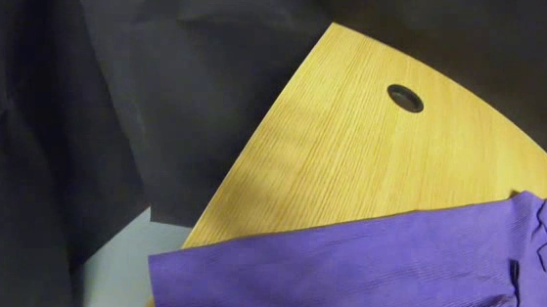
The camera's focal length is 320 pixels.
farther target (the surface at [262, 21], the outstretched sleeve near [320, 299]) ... surface at [262, 21]
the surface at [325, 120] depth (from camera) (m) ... 0.343
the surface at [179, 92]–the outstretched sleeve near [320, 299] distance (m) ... 0.543
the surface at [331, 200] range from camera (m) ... 0.285
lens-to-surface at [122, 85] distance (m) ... 0.614
